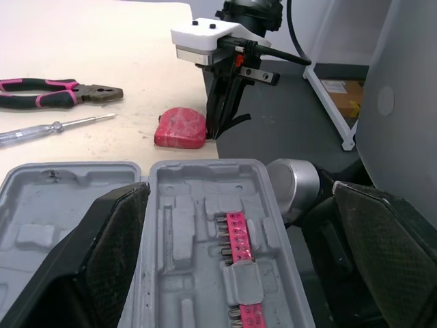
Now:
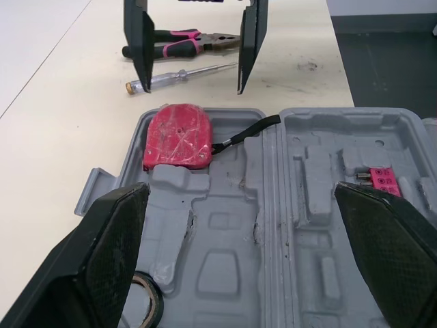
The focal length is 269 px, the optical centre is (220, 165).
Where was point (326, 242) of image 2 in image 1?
[190, 284]
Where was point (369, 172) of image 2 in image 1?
[225, 216]
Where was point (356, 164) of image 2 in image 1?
[215, 210]
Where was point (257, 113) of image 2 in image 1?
[132, 165]
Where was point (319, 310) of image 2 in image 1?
out of view
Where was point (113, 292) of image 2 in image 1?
on the gripper
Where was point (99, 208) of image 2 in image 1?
on the gripper
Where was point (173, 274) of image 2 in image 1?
out of view
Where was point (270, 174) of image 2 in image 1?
hidden
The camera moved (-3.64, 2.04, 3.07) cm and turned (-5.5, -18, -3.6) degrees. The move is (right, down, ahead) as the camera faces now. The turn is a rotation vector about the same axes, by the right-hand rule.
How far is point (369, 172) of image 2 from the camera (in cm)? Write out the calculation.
Match in image 1: (225, 216)
Lens distortion: small
With the camera's turn undone = (225, 216) rotated by (5.5, 18, 3.6) degrees = (310, 195)
Parallax in x = 310 - 369 = -59 px
Pixels from centre = 310 - 220 = 90 px
Depth = (focal length × move right - pixels from centre × move ahead) / parallax = (269 × (-3.64) - 90 × 3.07) / (-59) = (-979.16 - 276.3) / (-59) = -1255.46 / (-59) = 21.3 cm
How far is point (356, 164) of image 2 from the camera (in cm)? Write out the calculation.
Match in image 1: (215, 210)
Lens distortion: small
With the camera's turn undone = (215, 210) rotated by (5.5, 18, 3.6) degrees = (299, 187)
Parallax in x = 299 - 356 = -57 px
Pixels from centre = 299 - 220 = 79 px
Depth = (focal length × move right - pixels from centre × move ahead) / parallax = (269 × (-3.64) - 79 × 3.07) / (-57) = (-979.16 - 242.53) / (-57) = -1221.69 / (-57) = 21.4 cm
